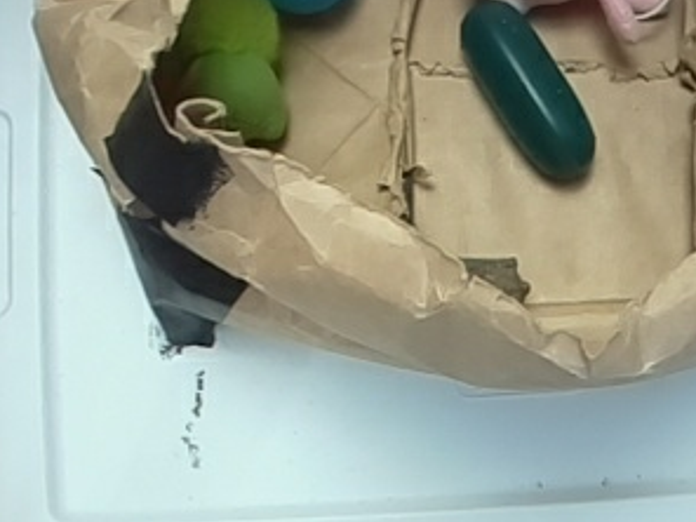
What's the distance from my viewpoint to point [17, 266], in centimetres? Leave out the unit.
30.6
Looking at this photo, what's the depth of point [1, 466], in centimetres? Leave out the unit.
29.0
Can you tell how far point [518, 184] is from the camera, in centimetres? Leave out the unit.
28.5
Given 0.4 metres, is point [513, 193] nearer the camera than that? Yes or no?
yes
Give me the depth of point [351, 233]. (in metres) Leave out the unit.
0.171
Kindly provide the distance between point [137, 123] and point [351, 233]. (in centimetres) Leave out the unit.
5.6
